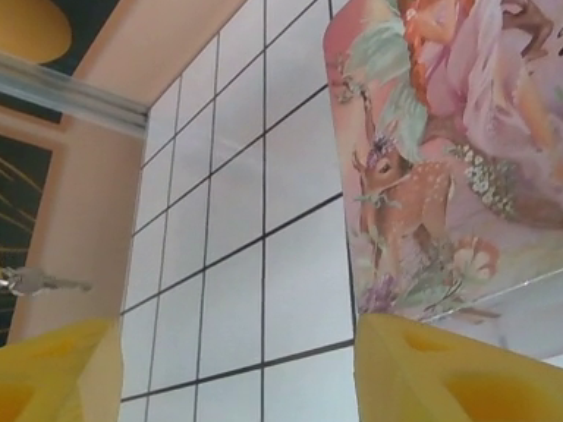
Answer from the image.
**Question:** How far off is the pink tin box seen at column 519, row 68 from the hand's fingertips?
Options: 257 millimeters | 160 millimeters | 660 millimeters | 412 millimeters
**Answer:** 160 millimeters

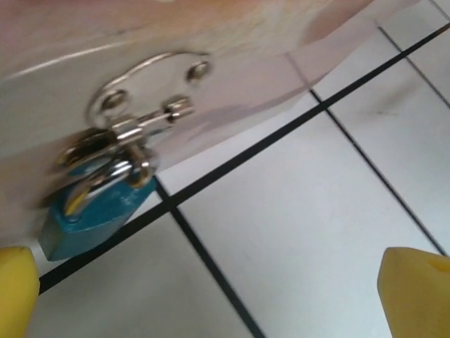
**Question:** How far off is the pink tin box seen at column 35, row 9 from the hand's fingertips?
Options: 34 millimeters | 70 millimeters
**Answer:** 70 millimeters

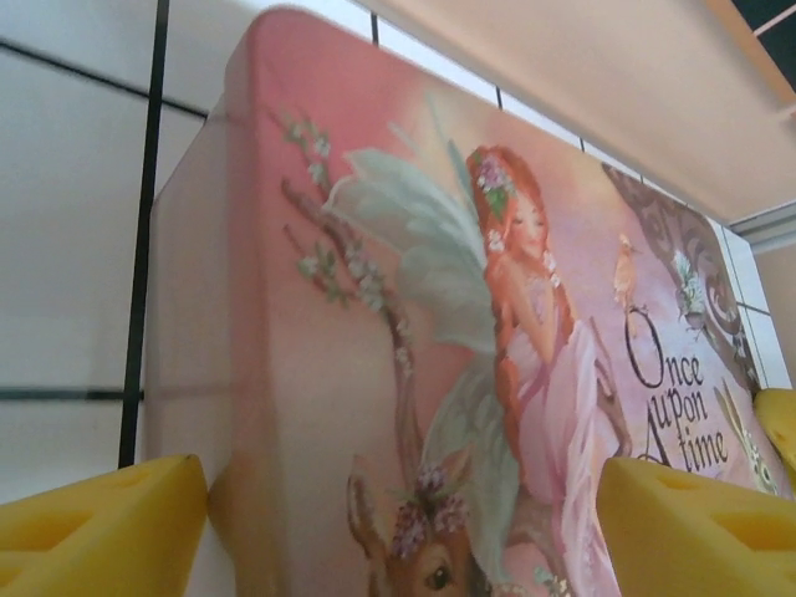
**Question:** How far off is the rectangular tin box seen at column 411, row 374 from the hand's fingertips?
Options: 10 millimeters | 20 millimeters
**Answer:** 20 millimeters

